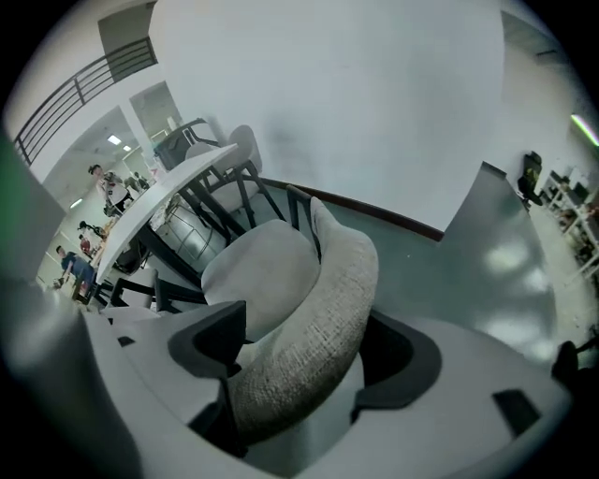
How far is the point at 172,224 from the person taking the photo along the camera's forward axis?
1.778m

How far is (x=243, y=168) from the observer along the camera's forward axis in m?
0.703

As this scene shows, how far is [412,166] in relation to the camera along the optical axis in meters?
0.651

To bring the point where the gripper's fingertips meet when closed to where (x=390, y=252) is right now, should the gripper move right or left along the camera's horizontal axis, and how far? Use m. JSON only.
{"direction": "right", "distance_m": 0.633}

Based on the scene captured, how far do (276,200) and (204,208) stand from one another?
778 mm

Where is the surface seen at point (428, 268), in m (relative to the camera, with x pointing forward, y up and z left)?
(0.732, -0.218, -0.849)

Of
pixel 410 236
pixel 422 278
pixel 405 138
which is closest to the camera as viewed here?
pixel 405 138

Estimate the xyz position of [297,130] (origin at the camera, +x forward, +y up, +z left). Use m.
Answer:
(0.952, 0.823, 0.019)

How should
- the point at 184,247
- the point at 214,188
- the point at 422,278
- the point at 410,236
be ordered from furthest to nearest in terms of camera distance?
the point at 184,247, the point at 214,188, the point at 410,236, the point at 422,278

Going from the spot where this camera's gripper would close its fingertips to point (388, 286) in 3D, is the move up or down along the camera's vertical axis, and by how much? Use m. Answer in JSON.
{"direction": "down", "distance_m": 0.253}

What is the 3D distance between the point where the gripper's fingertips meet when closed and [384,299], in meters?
0.844

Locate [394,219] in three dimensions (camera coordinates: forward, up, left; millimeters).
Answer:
(965, 128, -729)

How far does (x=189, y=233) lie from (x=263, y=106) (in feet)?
5.286

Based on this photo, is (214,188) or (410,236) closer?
(410,236)

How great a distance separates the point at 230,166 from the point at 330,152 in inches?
31.33

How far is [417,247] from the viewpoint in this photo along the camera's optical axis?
0.836 m

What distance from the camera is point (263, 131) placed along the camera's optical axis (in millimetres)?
1141

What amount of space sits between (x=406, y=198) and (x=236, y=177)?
107.4 cm

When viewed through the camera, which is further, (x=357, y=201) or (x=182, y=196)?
(x=357, y=201)

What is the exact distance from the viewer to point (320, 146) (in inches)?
37.40

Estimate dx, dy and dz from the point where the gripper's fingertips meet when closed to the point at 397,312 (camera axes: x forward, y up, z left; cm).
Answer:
(54.2, -37.6, -55.8)

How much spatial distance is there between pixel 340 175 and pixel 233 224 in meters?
0.855

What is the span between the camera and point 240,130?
811mm

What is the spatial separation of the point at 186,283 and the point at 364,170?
1695mm

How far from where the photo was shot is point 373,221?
41.66 inches

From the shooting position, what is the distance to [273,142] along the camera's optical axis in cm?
118.1

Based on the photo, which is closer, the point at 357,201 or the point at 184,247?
the point at 357,201
